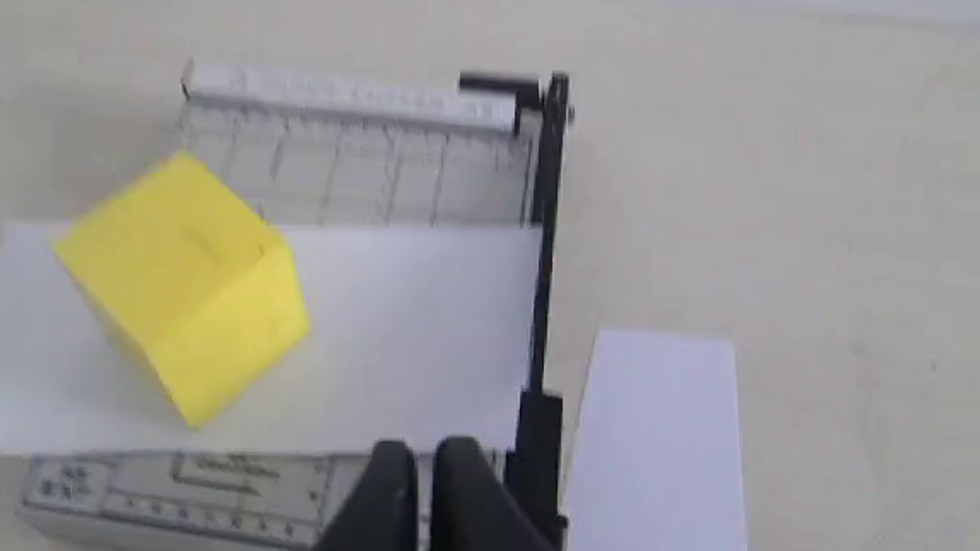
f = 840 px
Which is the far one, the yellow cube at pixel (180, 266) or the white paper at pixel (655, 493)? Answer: The white paper.
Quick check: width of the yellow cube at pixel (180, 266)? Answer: 2.6 in.
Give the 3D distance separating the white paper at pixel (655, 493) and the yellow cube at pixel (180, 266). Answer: 8.4 in.
